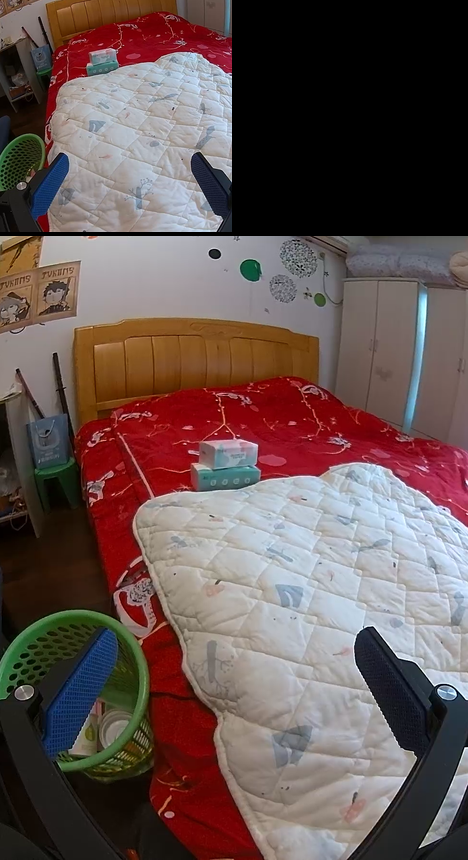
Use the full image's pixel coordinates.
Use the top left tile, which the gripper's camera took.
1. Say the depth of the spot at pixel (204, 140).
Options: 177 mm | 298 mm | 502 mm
298 mm
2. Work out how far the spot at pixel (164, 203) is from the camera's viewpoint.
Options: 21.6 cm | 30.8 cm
21.6 cm
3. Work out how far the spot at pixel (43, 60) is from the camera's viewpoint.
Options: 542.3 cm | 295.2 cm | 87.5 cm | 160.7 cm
160.7 cm
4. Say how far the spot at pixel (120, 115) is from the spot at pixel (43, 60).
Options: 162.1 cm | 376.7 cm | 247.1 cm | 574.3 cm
162.1 cm
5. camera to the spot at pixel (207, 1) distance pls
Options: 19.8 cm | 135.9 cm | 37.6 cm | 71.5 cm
135.9 cm
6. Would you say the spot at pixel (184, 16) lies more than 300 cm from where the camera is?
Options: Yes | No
No
